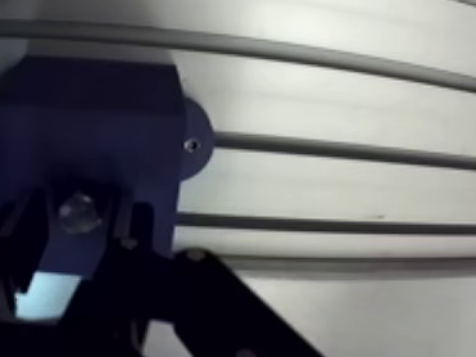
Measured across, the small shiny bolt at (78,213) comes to 1.5 cm.
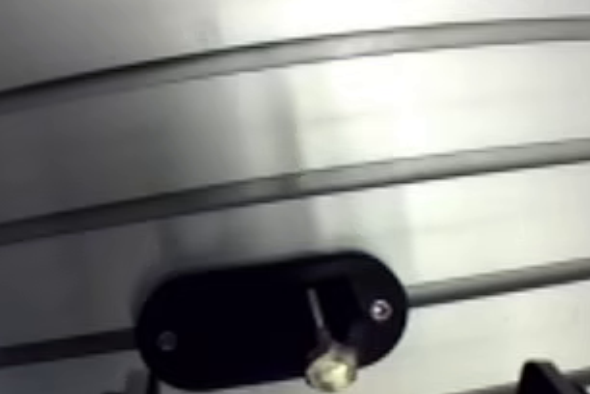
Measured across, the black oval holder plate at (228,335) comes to 4.3 cm.
